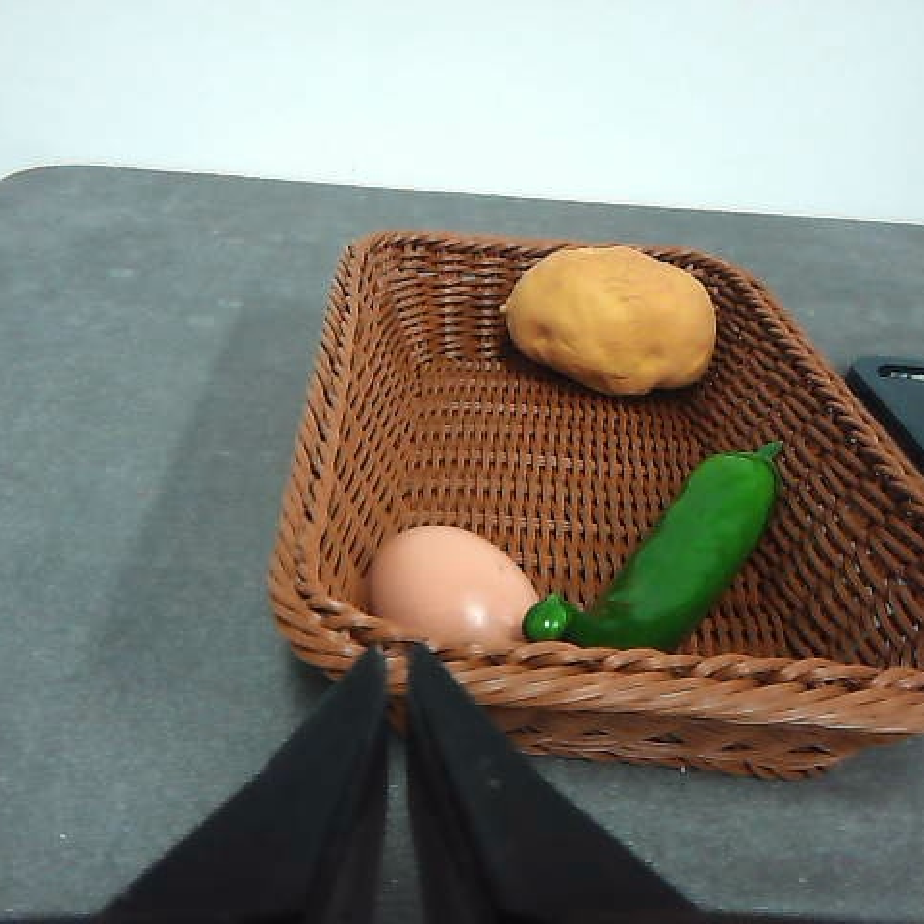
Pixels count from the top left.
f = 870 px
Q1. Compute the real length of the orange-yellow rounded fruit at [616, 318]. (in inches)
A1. My estimate is 3.6 inches.

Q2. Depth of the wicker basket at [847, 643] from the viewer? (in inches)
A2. Around 10.5 inches.

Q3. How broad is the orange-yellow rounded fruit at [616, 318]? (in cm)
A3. About 6.3 centimetres, judging by the image.

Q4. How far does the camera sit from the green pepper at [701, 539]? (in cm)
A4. About 27.8 centimetres.

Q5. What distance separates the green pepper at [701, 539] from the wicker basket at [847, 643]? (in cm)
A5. My estimate is 5.2 centimetres.

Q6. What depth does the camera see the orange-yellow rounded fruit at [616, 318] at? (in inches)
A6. Estimated at 14.7 inches.

